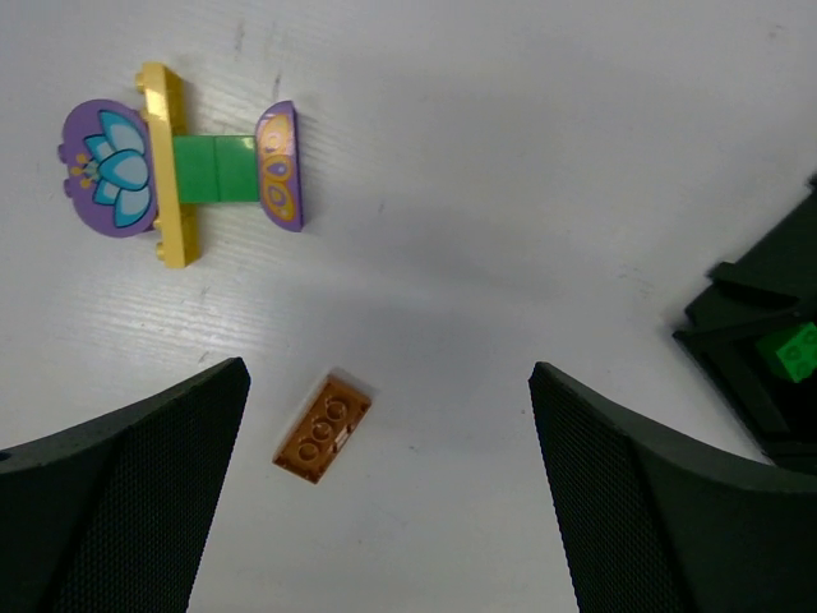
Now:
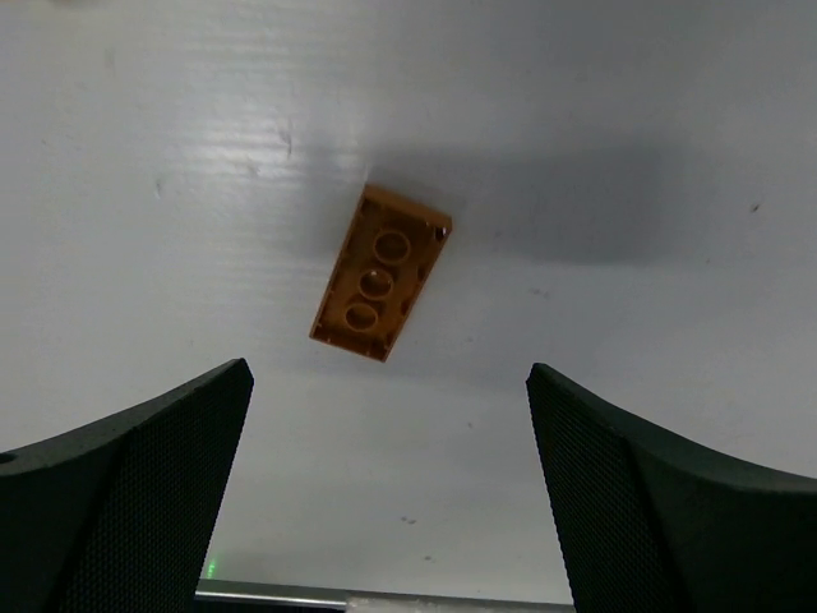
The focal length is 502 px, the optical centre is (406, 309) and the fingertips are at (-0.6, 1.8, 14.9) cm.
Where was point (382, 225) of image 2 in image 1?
[332, 398]
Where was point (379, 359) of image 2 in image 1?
[313, 482]
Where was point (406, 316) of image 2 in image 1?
[335, 454]
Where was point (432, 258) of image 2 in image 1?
[356, 421]
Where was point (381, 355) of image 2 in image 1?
[314, 479]
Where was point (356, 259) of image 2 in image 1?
[314, 416]
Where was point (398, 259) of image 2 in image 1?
[338, 418]
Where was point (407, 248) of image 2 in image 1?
[344, 413]
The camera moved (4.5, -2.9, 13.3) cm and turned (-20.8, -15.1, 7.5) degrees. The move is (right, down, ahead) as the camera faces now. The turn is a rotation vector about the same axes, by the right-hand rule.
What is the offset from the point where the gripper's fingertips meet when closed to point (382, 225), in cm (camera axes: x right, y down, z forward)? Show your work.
In image 1: (332, 398)
Lens distortion: small
Without the rotation = (332, 398) rotated by (20.8, 15.1, -7.5) degrees = (466, 213)
Parallax in x = 466 - 382 = 84 px
Pixels from centre = 466 - 406 = 60 px
Depth = (focal length * move right - pixels from centre * move ahead) / parallax = (502 * 4.5 - 60 * 13.3) / 84 = (2259 - 798) / 84 = 1461 / 84 = 17.4 cm
Right of the camera = (x - centre x) * depth / focal length = (382 - 406) * 17.4 / 502 = -0.8 cm
Down from the camera = (y - centre y) * depth / focal length = (225 - 309) * 17.4 / 502 = -2.9 cm
Offset = (right, down, depth) - fingertips = (-0.8, -2.9, 17.4) - (-0.6, 1.8, 14.9) = (-0.2, -4.7, 2.5) cm
Is that point where the fingertips would close? no
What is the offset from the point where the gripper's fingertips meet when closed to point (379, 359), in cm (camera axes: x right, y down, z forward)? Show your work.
In image 1: (313, 482)
Lens distortion: small
Without the rotation = (313, 482) rotated by (20.8, 15.1, -7.5) degrees = (459, 294)
Parallax in x = 459 - 379 = 80 px
Pixels from centre = 459 - 406 = 53 px
Depth = (focal length * move right - pixels from centre * move ahead) / parallax = (502 * 4.5 - 53 * 13.3) / 80 = (2259 - 704.9) / 80 = 1554.1 / 80 = 19.4 cm
Right of the camera = (x - centre x) * depth / focal length = (379 - 406) * 19.4 / 502 = -1.0 cm
Down from the camera = (y - centre y) * depth / focal length = (359 - 309) * 19.4 / 502 = 1.9 cm
Offset = (right, down, depth) - fingertips = (-1.0, 1.9, 19.4) - (-0.6, 1.8, 14.9) = (-0.4, 0.1, 4.5) cm
Is that point where the fingertips would close? no
